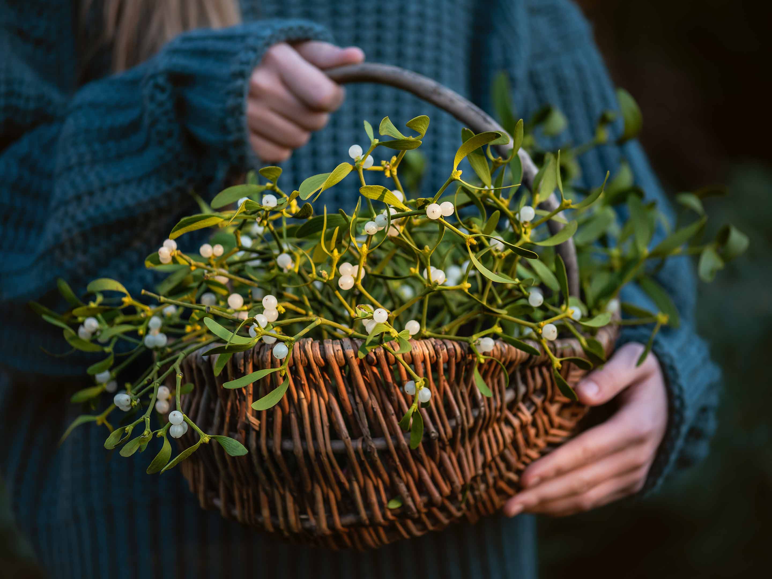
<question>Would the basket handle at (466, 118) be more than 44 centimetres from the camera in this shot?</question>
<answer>yes</answer>
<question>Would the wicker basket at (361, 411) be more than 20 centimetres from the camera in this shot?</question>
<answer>yes</answer>
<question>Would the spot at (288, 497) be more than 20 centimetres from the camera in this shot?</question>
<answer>yes</answer>
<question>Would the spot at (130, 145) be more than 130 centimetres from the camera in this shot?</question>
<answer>no</answer>
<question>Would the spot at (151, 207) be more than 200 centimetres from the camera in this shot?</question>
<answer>no</answer>
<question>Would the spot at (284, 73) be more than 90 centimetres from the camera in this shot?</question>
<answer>no</answer>
